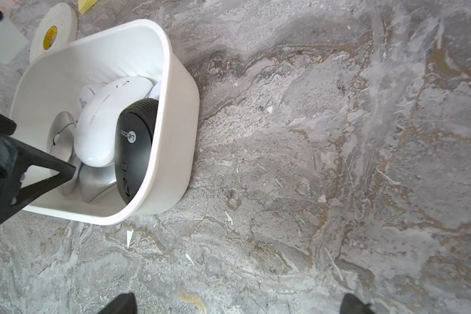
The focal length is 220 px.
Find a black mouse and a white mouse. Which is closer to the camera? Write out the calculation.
Black mouse: at (138, 118), depth ≈ 18.0 cm
White mouse: at (94, 138), depth ≈ 21.2 cm
Compare the depths: 18.0 < 21.2
Answer: black mouse
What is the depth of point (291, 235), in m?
0.176
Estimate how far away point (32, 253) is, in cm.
31.6
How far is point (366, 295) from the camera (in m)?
0.150
